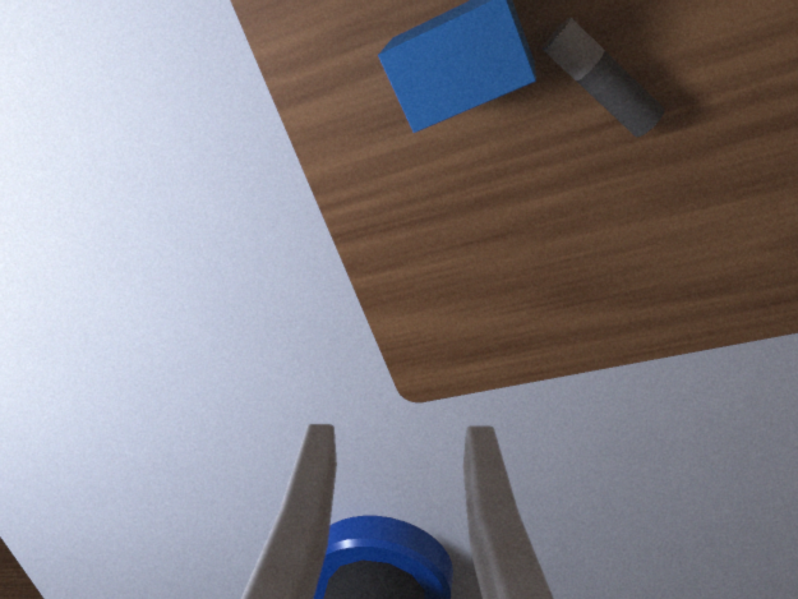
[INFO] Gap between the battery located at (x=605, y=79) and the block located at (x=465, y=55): 0.005 m
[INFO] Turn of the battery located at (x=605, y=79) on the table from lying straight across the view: 39 deg
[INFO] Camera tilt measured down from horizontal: 58 deg
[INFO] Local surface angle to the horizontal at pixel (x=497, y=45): 0 deg
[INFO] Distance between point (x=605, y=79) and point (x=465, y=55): 0.055 m
